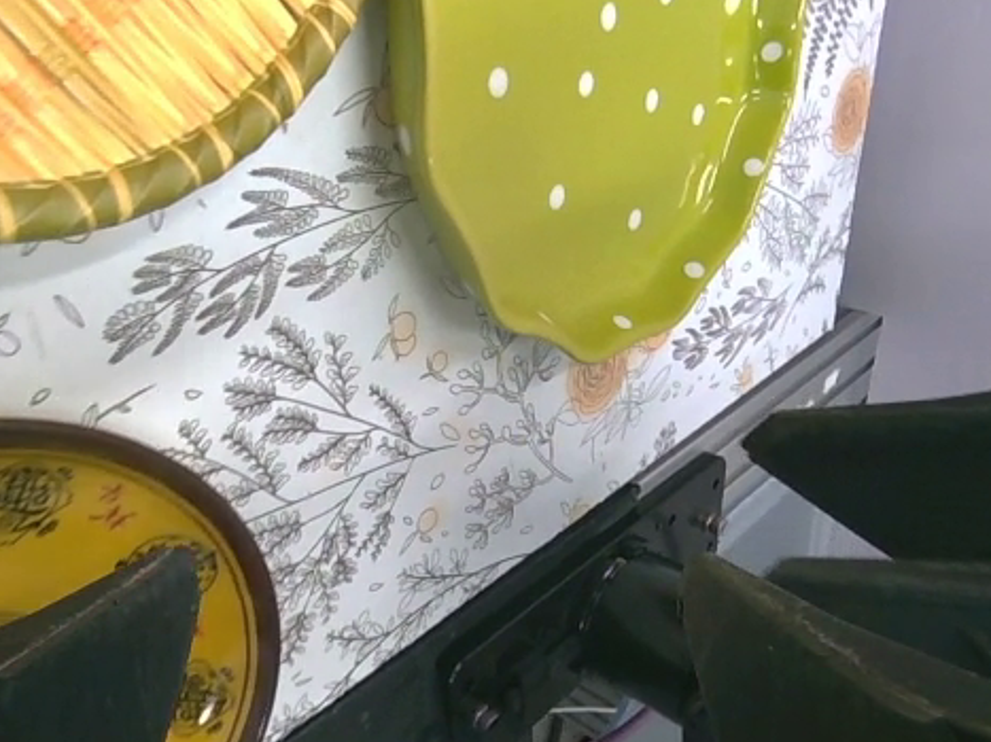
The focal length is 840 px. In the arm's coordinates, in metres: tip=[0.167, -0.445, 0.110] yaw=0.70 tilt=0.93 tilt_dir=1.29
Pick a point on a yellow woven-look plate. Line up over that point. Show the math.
Yellow woven-look plate: at (26, 98)
Where the gripper would land: (176, 447)
Gap right in the image: about -0.029 m
Gap up in the image: about 0.078 m
Image right, in the arm's axes = (cos(yaw), sin(yaw)) = (cos(0.70), sin(0.70)) = (0.765, 0.644)
Image up, in the arm's axes = (-sin(yaw), cos(yaw)) = (-0.644, 0.765)
Move = gap right * image right + gap up * image up = -0.029 * (0.765, 0.644) + 0.078 * (-0.644, 0.765) = (-0.072, 0.041) m
Goal = tip + move = (0.167, -0.445) + (-0.072, 0.041) = (0.095, -0.404) m
Length of the move = sqrt((-0.072)^2 + 0.041^2) = 0.083 m
Lined up already (within 0.02 m)? 0.083 >= 0.02, so no
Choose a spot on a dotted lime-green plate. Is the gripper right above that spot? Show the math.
Dotted lime-green plate: at (593, 102)
Where the gripper would land: (176, 447)
Gap right in the image: about 0.143 m
Gap up in the image: about 0.078 m
Image right, in the arm's axes = (cos(yaw), sin(yaw)) = (cos(0.70), sin(0.70)) = (0.765, 0.644)
Image up, in the arm's axes = (-sin(yaw), cos(yaw)) = (-0.644, 0.765)
Move = gap right * image right + gap up * image up = 0.143 * (0.765, 0.644) + 0.078 * (-0.644, 0.765) = (0.059, 0.152) m
Goal = tip + move = (0.167, -0.445) + (0.059, 0.152) = (0.226, -0.293) m
Length of the move = sqrt(0.059^2 + 0.152^2) = 0.163 m
Lined up (within 0.02 m)? 0.163 >= 0.02, so no
